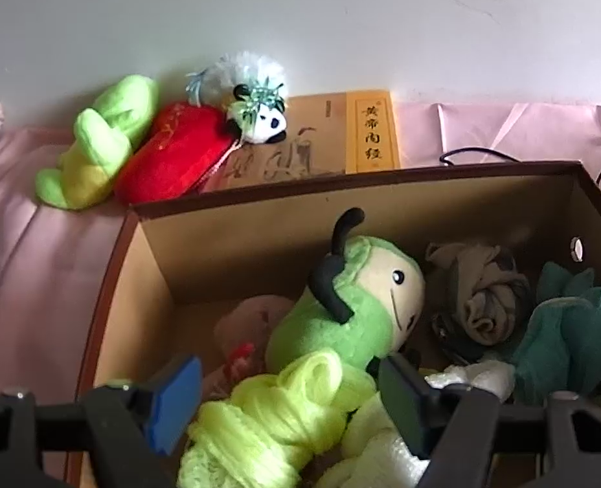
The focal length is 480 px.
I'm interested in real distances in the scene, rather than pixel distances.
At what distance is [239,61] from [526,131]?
0.328 metres

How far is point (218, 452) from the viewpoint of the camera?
7.30 inches

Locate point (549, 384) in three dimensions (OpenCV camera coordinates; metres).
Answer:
(0.139, 0.078, 0.235)

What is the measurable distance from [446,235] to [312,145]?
0.205 metres

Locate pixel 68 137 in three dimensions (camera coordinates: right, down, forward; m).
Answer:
(-0.309, -0.143, 0.582)

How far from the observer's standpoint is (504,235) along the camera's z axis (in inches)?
13.29

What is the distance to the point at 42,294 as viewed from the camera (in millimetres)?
406

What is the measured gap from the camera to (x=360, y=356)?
249 millimetres

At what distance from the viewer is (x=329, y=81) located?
1.797 ft

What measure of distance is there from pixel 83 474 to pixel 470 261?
0.256 m

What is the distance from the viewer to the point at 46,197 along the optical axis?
0.479 metres

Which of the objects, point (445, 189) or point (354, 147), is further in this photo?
point (354, 147)

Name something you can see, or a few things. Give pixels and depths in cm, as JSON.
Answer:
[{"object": "yellow book", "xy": [349, 133], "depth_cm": 49.6}, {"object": "green plush bug", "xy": [349, 308], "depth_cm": 25.1}, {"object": "teal cloth", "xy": [569, 340], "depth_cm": 24.0}, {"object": "brown cardboard box", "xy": [129, 263], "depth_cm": 29.1}, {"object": "small panda toy", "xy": [258, 107], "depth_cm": 49.0}, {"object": "grey rolled cloth", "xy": [478, 295], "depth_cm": 29.1}]

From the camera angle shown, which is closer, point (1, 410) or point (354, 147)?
point (1, 410)

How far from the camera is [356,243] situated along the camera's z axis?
307mm

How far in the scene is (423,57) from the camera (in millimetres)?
513

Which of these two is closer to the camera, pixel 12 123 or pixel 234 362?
pixel 234 362

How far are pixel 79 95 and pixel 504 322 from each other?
56.7cm
